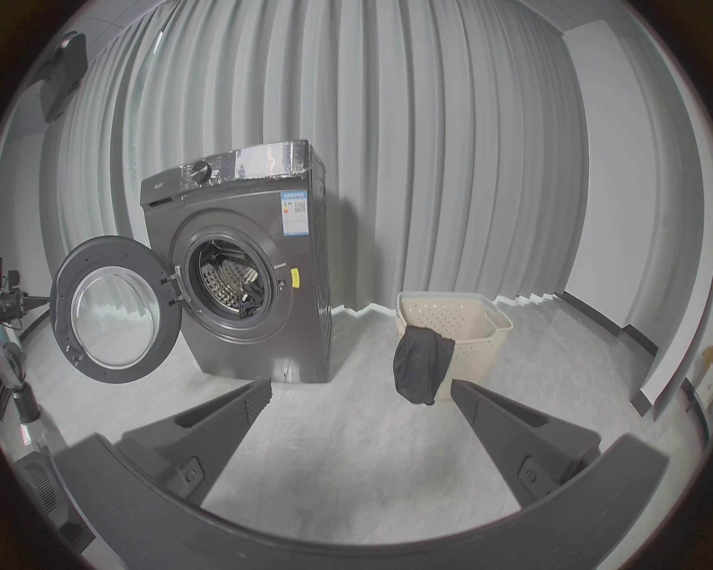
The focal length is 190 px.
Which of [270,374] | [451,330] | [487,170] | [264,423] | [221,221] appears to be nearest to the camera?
[221,221]

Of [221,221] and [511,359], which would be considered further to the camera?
[511,359]

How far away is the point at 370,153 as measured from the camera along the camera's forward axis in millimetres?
897

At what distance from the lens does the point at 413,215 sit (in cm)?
106.9

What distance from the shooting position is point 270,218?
459 mm

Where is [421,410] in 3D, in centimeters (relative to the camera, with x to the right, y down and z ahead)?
(23.8, 47.8, 62.5)

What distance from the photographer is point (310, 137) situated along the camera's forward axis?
0.821 metres

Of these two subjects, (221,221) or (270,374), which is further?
(270,374)

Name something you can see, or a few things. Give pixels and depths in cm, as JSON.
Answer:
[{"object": "basket", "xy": [458, 327], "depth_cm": 78.6}]

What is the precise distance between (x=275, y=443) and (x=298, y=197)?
2.488ft

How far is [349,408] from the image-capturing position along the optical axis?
645 millimetres

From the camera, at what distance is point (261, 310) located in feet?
1.889

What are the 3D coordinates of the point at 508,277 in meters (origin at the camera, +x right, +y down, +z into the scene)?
(1.177, -0.052, 1.281)

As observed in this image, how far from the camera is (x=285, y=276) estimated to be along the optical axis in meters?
0.535

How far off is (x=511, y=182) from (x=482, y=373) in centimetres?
119.6

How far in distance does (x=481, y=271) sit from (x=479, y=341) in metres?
0.925

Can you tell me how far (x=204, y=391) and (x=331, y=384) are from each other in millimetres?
570

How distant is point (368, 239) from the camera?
110.3cm
